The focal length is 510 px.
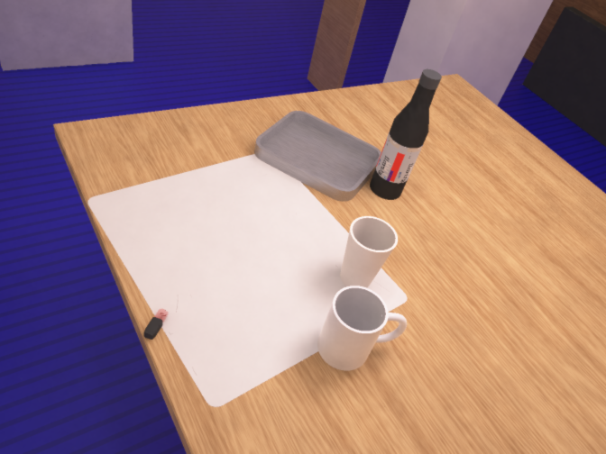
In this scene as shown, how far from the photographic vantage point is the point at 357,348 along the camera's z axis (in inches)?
23.96

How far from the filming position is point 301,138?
0.974 metres

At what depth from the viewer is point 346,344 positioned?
0.606 m

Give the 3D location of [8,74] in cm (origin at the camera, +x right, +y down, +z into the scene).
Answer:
(-122.0, -63.4, 218.9)

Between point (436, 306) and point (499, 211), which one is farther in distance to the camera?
point (499, 211)

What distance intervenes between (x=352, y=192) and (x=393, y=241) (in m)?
0.190

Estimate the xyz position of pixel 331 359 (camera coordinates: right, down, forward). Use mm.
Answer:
(36, 166, 639)

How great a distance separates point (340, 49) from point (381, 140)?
1480 millimetres

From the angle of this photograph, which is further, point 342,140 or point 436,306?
point 342,140

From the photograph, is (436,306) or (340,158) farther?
(340,158)

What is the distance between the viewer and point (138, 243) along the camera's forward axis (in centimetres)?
72.5

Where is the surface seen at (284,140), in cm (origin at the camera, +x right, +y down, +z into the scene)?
(-3.4, -16.2, 95.9)

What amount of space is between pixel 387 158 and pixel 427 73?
15.5 centimetres

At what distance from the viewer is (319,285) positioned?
0.735 m

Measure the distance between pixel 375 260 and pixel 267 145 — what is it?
0.358 meters

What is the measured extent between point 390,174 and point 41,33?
192.0 cm

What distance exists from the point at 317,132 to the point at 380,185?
0.188m

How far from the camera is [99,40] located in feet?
7.550

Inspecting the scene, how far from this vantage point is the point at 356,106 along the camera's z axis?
110.2cm

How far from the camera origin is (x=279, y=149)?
93.6 centimetres

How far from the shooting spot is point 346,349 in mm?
613
